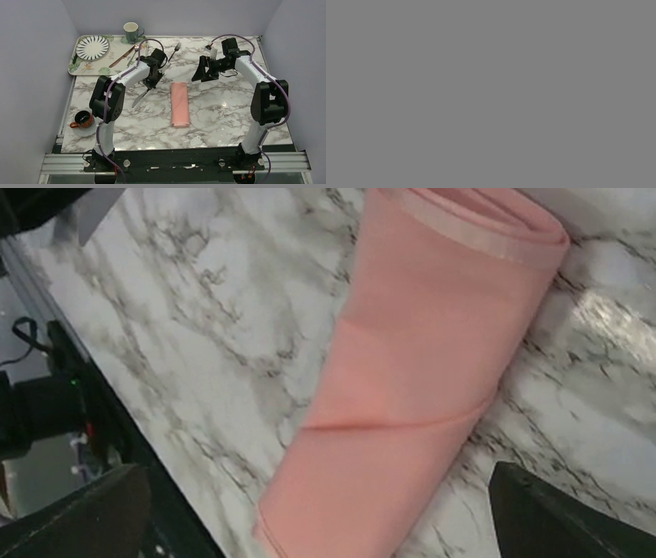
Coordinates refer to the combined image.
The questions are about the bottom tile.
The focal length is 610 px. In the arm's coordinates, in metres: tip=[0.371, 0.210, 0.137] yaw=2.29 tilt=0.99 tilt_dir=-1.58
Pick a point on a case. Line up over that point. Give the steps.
Case: at (422, 348)
Spot straight below the gripper: (565, 389)
Offset right in the picture ≈ -0.052 m
Offset up in the picture ≈ 0.010 m
Picture right, in the arm's axes = (cos(yaw), sin(yaw)) = (cos(2.29), sin(2.29)) = (-0.659, 0.752)
Picture up, in the arm's axes = (-sin(yaw), cos(yaw)) = (-0.752, -0.659)
Move = offset right × picture right + offset up × picture up = -0.052 × (-0.659, 0.752) + 0.010 × (-0.752, -0.659) = (0.027, -0.046) m
New position = tip + move = (0.371, 0.210) + (0.027, -0.046) = (0.398, 0.164) m
Distance to move = √(0.027² + (-0.046)²) = 0.053 m
Already lined up (within 0.02 m)? 0.053 ≥ 0.02, so no
